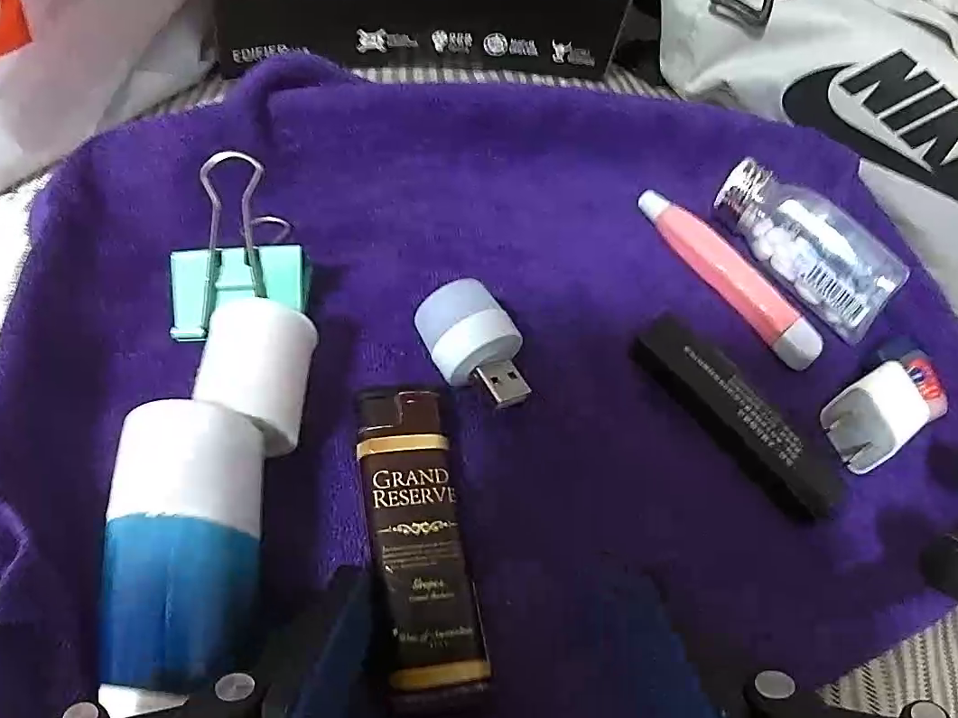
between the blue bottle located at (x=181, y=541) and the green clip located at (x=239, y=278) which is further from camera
The green clip
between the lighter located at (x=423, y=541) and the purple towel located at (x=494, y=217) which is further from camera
The purple towel
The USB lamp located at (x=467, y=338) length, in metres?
0.035m
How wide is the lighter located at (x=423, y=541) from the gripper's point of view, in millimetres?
21mm
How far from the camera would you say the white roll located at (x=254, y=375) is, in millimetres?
115mm
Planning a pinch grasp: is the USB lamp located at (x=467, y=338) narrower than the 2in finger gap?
Yes
